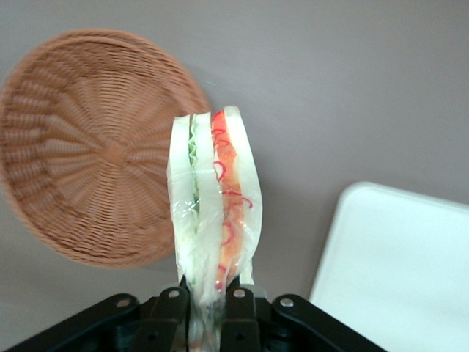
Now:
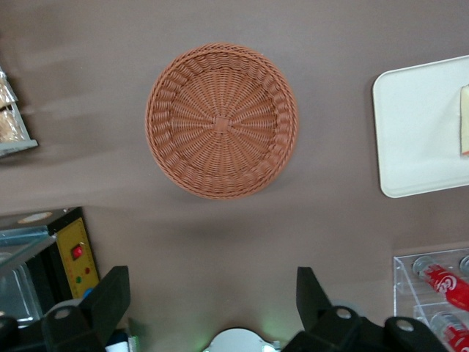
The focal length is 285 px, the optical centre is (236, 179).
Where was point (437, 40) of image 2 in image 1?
[452, 172]
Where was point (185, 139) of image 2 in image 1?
[59, 150]
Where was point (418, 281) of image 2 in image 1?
out of view
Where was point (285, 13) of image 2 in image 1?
[263, 42]
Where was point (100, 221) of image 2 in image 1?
out of view
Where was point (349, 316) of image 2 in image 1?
on the gripper
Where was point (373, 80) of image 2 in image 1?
[347, 185]
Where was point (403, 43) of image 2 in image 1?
[407, 155]
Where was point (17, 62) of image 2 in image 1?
out of view
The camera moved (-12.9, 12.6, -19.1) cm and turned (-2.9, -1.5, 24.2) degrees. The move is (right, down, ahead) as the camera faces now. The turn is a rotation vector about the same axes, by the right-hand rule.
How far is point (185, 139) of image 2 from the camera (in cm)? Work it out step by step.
In image 1: (59, 150)
Lens distortion: small
Corrected for the turn = (59, 150) rotated by (2.9, 1.5, -24.2) degrees = (70, 209)
Disparity in x = 70 − 185 = -115 px
Pixels from centre = 70 − 236 = -166 px
Depth = (focal length × move right − pixels from centre × move ahead) ÷ disparity = (285 × (-12.9) − (-166) × (-19.1)) ÷ (-115) = (-3676.5 − 3170.6) ÷ (-115) = -6847.1 ÷ (-115) = 59.5 cm
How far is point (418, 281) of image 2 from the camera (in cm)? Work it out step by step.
In image 1: out of view, so can't triangulate
Estimated depth ≈ 66.6 cm
